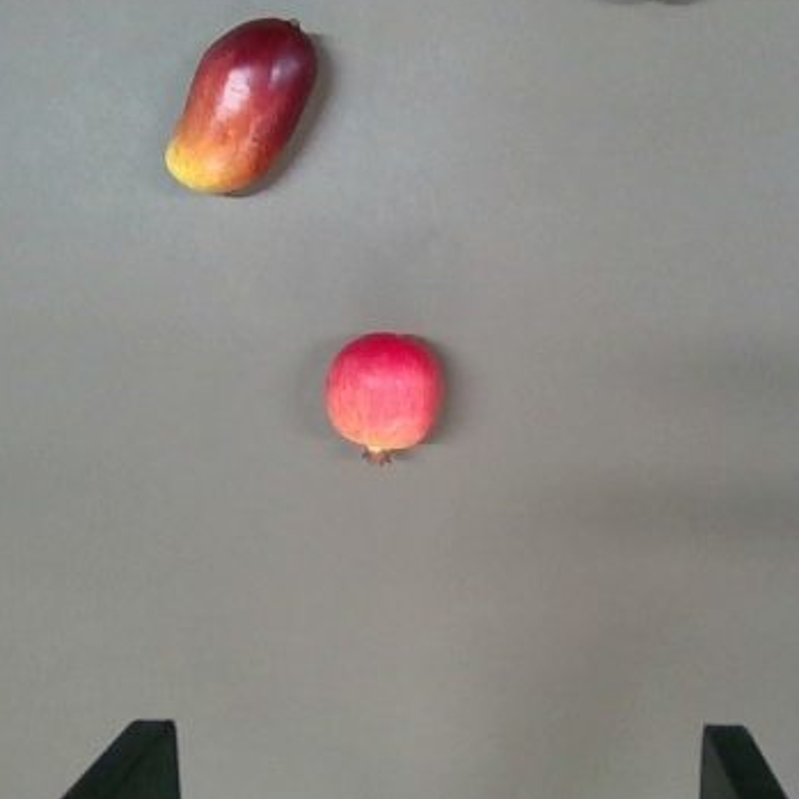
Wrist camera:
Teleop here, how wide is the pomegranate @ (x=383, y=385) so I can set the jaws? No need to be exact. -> Roughly 8 centimeters
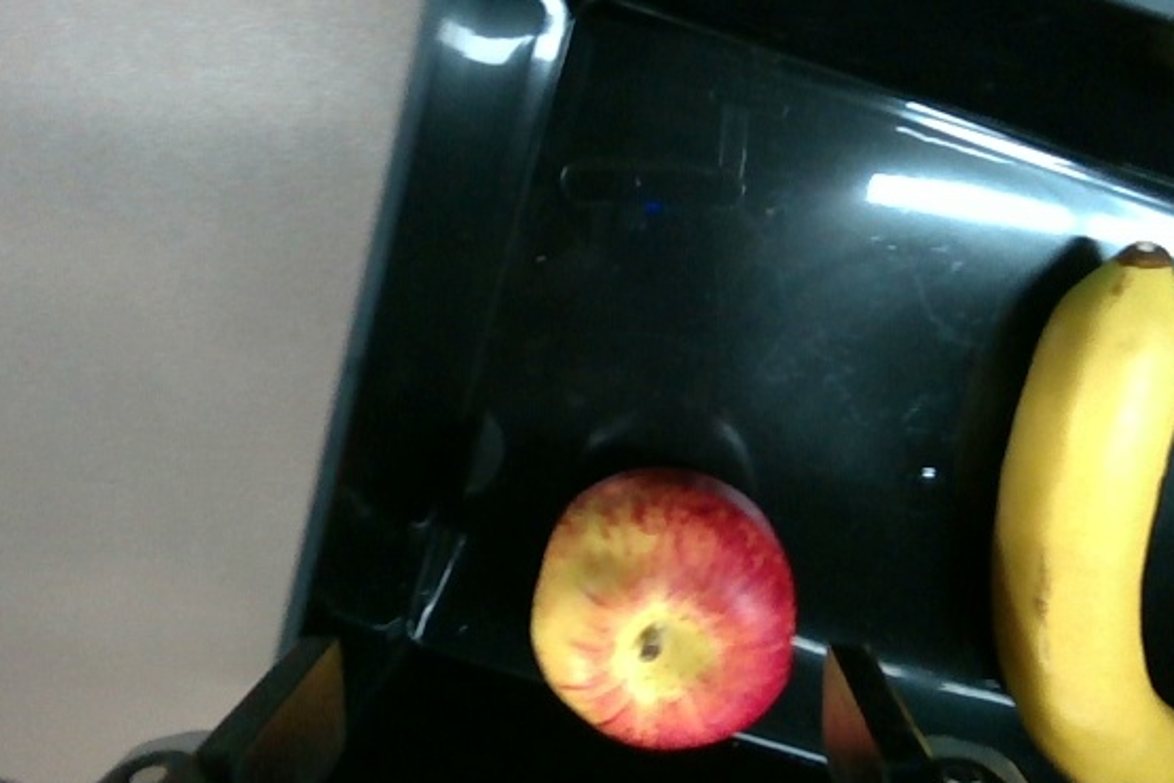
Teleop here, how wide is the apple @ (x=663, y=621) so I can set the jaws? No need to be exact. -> Roughly 7 centimeters
